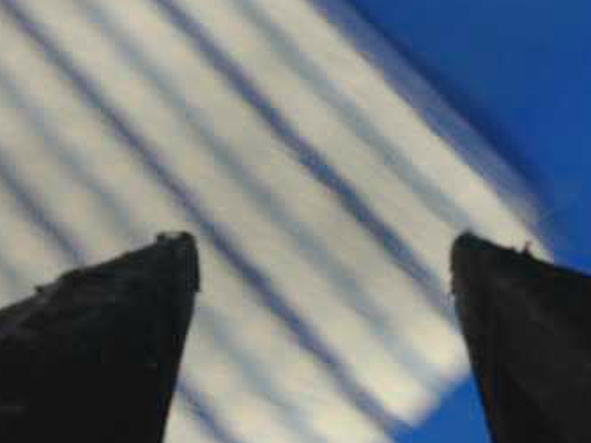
**Find out if pixel 549,172 is farther than 11 cm from the camera
[A] Yes
[B] No**
A

**Find out if pixel 138,410 is farther than 10 cm from the camera
[A] No
[B] Yes**
B

**Find out if pixel 103,116 is farther than 20 cm from the camera
[A] No
[B] Yes**
B

**Find out if pixel 542,123 is farther than 40 cm from the camera
[A] No
[B] Yes**
A

**Find out if pixel 404,84 is farther than 11 cm from the camera
[A] Yes
[B] No**
A

**Find out if pixel 2,247 is farther than 10 cm from the camera
[A] Yes
[B] No**
A

**Can you tell how far pixel 529,342 is from the camera?
[A] 30.1 cm
[B] 12.0 cm
[C] 19.0 cm**
B

**From pixel 549,172, how far is pixel 2,247?
[A] 26.9 cm
[B] 5.9 cm
[C] 12.6 cm
[D] 2.8 cm**
C

